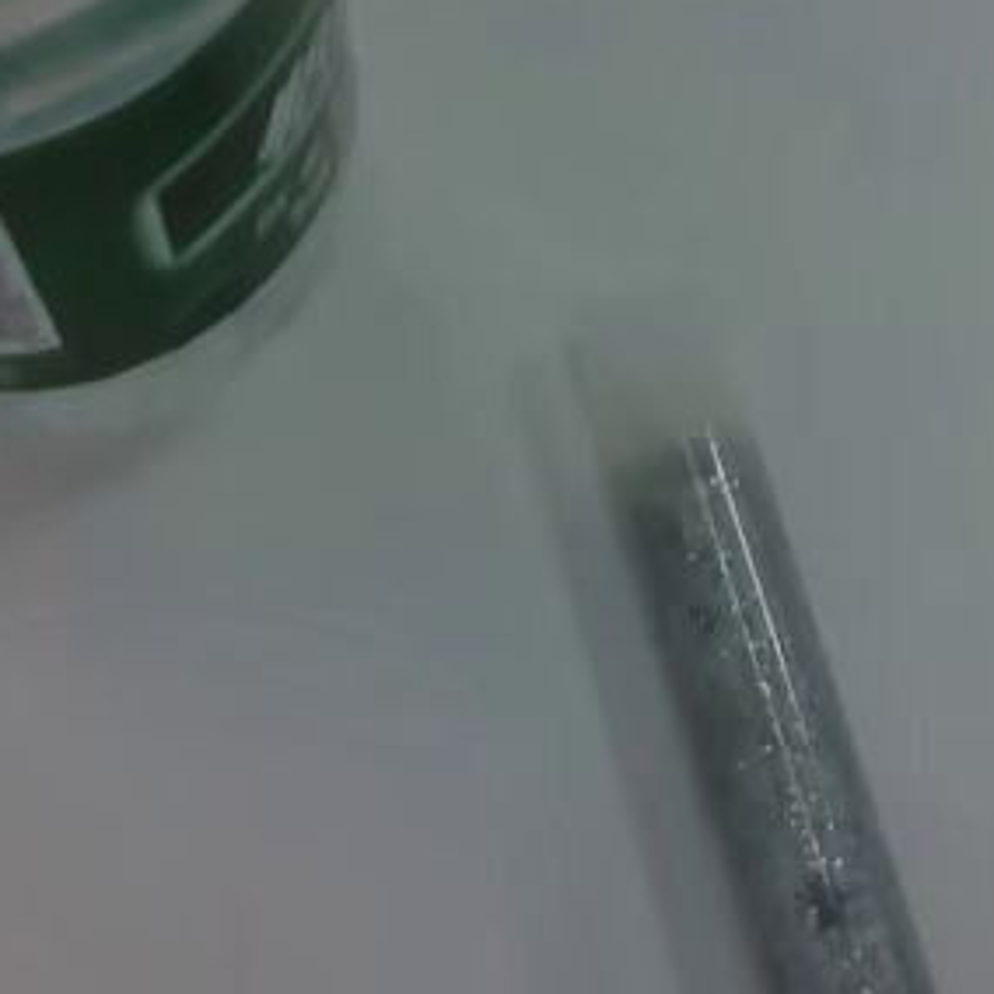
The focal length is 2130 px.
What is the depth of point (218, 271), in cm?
18.1
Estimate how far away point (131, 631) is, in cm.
20.8
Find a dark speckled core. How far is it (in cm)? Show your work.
Position in the image: (708, 547)
Opposite edges: (708, 811), (855, 764)
Size in pixels = √((855 - 708)² + (811 - 764)²) = 154 px
True size ≈ 1.5 cm
Depth = focal length · true size / size in pixels = 2130 · 1.5 / 154 = 20.7 cm
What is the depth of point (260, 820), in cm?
20.3
